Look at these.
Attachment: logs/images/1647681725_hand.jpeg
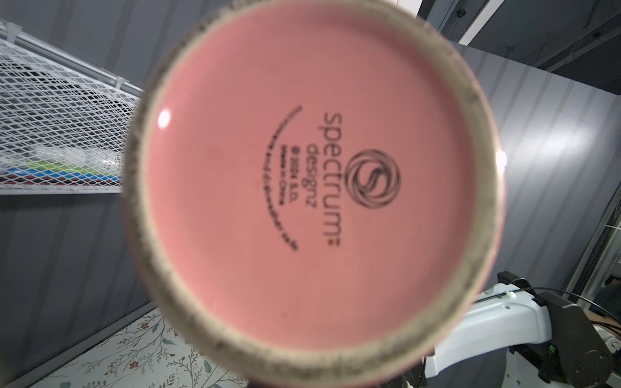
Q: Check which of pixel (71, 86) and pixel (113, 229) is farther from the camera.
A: Pixel (113, 229), I'd say.
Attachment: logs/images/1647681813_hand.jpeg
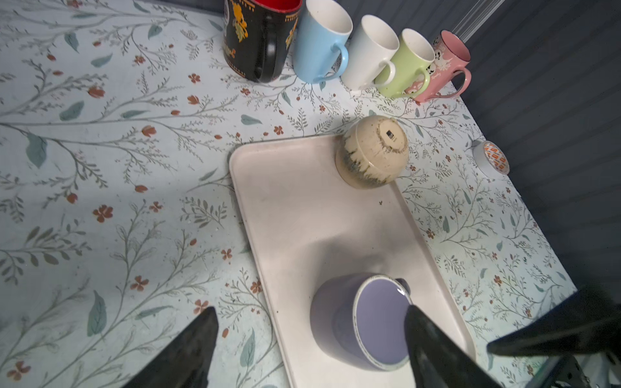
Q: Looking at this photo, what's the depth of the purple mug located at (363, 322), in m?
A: 0.183m or so.
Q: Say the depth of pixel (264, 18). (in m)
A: 0.286m, roughly.
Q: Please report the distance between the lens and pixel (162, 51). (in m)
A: About 0.326m.
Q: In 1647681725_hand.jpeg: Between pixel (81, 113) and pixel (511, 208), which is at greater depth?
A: That would be pixel (511, 208).
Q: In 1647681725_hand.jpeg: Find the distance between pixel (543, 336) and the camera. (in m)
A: Roughly 0.291m.
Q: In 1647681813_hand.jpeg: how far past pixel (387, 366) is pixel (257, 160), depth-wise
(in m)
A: That's about 0.136m.
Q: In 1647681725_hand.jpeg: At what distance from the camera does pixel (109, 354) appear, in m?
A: About 0.418m from the camera.
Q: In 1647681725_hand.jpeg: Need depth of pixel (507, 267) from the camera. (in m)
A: Close to 0.617m.
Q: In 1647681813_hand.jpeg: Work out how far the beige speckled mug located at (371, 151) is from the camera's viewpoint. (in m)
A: It's roughly 0.296m from the lens.
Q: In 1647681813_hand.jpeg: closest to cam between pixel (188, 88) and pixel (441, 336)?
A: Looks like pixel (441, 336).
